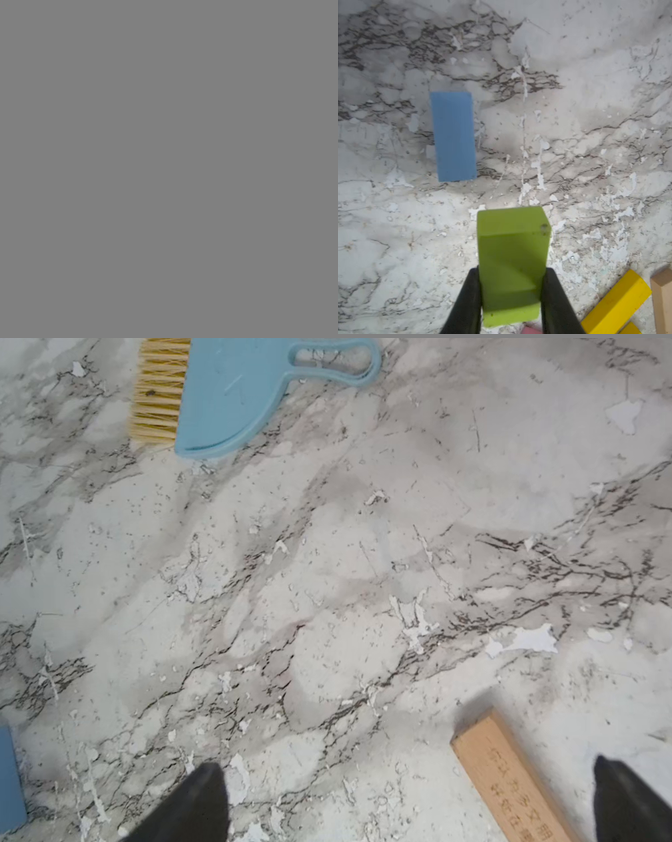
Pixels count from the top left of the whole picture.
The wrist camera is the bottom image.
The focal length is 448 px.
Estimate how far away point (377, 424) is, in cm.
24.3
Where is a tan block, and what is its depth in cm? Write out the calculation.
Pixel: (524, 809)
Opposite edges: (497, 823), (549, 791)
Size in the image = sqrt((549 - 497)**2 + (823 - 791)**2) = 61 px
Actual size ~ 2.7 cm
Depth = focal length * actual size / size in the image = 448 * 2.7 / 61 = 19.8 cm
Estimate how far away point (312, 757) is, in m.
0.242
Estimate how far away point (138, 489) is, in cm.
28.4
